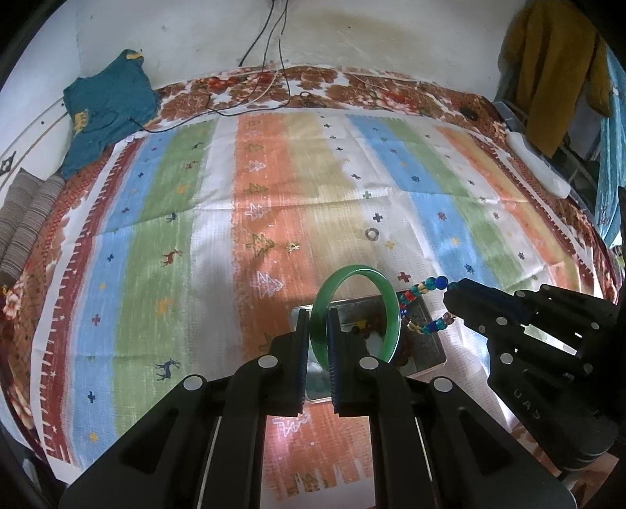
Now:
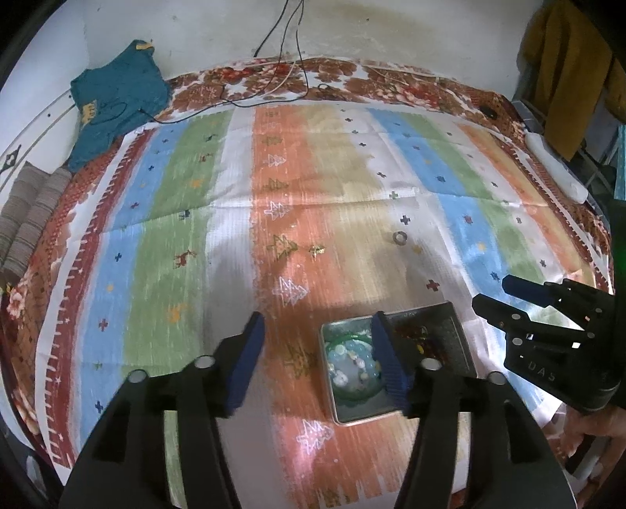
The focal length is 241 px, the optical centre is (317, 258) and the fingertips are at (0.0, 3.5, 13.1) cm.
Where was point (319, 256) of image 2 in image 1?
[295, 252]
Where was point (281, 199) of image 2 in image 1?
[260, 202]
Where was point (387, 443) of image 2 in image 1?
[362, 427]
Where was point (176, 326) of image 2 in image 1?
[163, 319]
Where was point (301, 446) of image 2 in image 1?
[278, 429]
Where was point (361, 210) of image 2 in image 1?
[335, 209]
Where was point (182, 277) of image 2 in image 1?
[169, 274]
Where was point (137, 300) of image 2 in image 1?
[128, 297]
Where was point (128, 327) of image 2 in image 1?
[119, 322]
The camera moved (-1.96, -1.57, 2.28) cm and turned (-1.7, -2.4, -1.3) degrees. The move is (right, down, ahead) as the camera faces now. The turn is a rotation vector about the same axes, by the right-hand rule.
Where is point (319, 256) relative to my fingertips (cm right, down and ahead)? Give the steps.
Match in image 1: (295, 252)
Lens distortion: small
With the camera's turn undone = (295, 252) rotated by (1.7, 2.4, 1.3) degrees = (305, 244)
Parallax in x = 305 − 319 = -14 px
Pixels from centre = 305 − 317 = -12 px
Depth = (focal length × move right − pixels from centre × move ahead) / parallax = (241 × (-1.96) − (-12) × 2.28) / (-14) = (-472.36 − (-27.36)) / (-14) = -445 / (-14) = 31.8 cm
Right of the camera = (x − centre x) × depth / focal length = (319 − 317) × 31.8 / 241 = 0.3 cm
Down from the camera = (y − centre y) × depth / focal length = (256 − 258) × 31.8 / 241 = -0.3 cm
Offset = (right, down, depth) − fingertips = (0.3, -0.3, 31.8) − (0.0, 3.5, 13.1) = (0.3, -3.8, 18.7) cm
Would closing now pinch that exact spot? no
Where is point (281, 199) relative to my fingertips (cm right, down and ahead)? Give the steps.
Match in image 1: (260, 202)
Lens distortion: small
With the camera's turn undone = (260, 202) rotated by (1.7, 2.4, 1.3) degrees = (272, 194)
Parallax in x = 272 − 281 = -9 px, too small to triangulate
Depth ≈ 36.1 cm
Right of the camera ≈ -5.5 cm
Down from the camera ≈ -9.0 cm
Offset = (right, down, depth) − fingertips = (-5.5, -9.0, 36.1) − (0.0, 3.5, 13.1) = (-5.5, -12.5, 23.0) cm
Would closing now pinch that exact spot? no
